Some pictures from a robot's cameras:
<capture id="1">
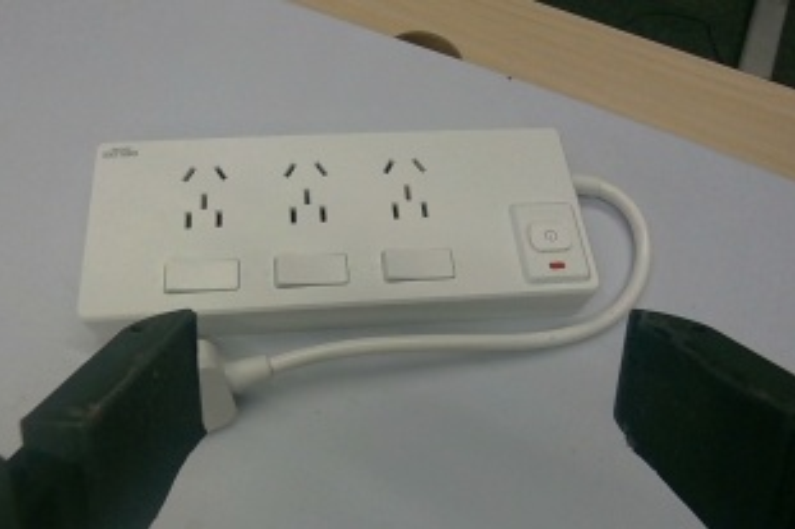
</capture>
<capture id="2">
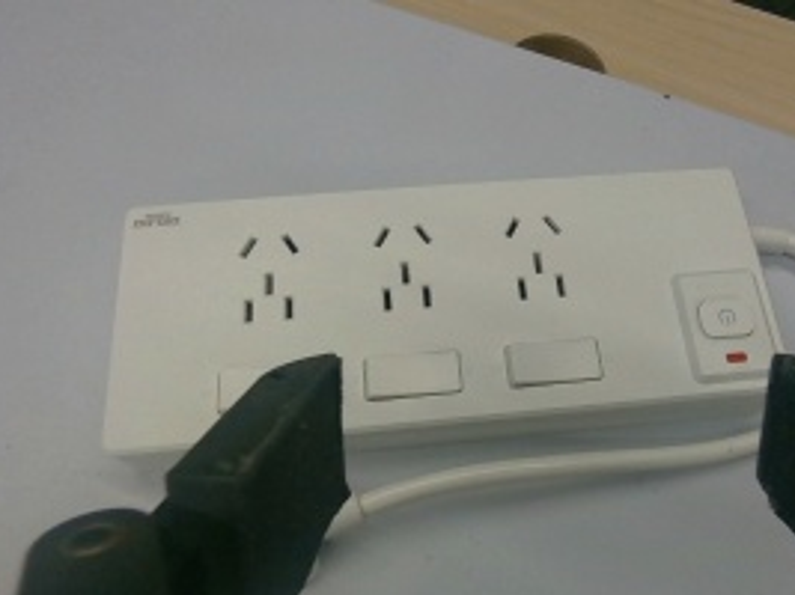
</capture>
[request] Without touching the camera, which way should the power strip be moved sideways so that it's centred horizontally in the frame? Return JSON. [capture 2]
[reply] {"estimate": "left"}
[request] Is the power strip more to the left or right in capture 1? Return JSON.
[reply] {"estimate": "left"}
